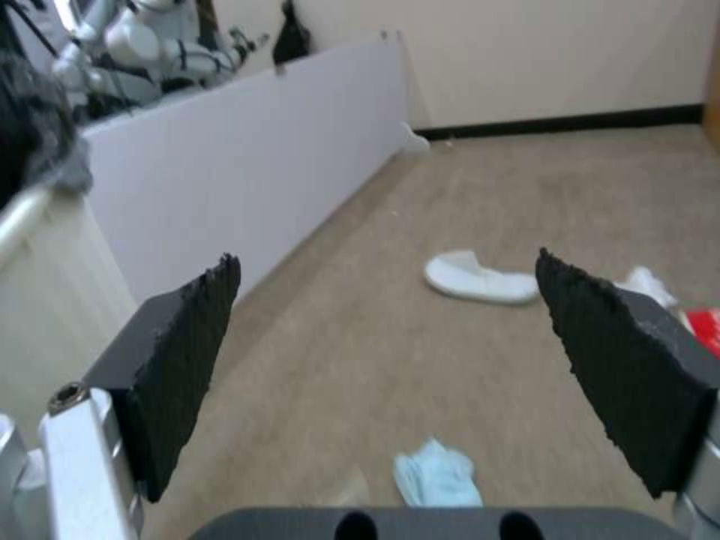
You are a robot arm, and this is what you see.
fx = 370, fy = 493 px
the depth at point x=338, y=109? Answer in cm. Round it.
131 cm
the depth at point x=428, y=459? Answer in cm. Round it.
53 cm
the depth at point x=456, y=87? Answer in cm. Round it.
166 cm
